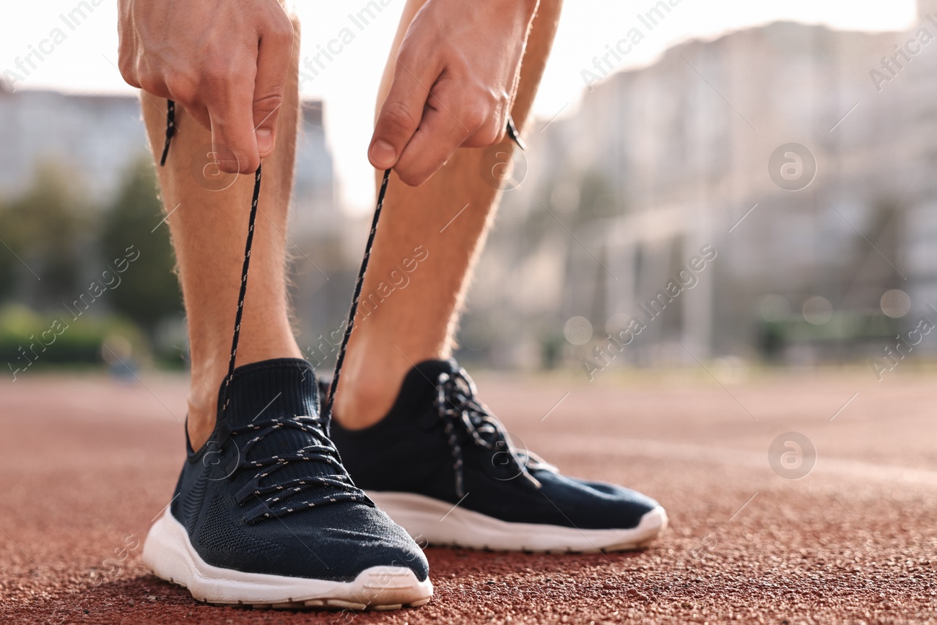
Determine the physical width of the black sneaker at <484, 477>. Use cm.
8.4
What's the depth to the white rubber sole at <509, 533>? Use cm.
91.4
